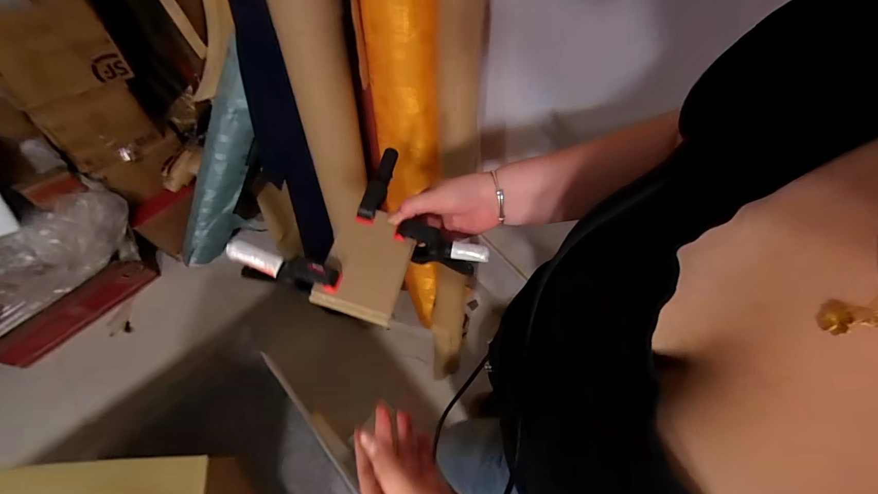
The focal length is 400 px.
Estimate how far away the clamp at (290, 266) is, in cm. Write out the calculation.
Edges: (224, 249), (338, 282)
True span ≈ 12.0 cm
Span in pixels = √((338 - 224)² + (282 - 249)²) = 119 px
Depth = focal length · true span / span in pixels = 400 · 12.0 / 119 = 40.3 cm
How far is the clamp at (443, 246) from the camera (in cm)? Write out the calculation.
Edges: (403, 220), (486, 262)
True span ≈ 11.0 cm
Span in pixels = √((486 - 403)² + (262 - 220)²) = 93 px
Depth = focal length · true span / span in pixels = 400 · 11.0 / 93 = 47.3 cm
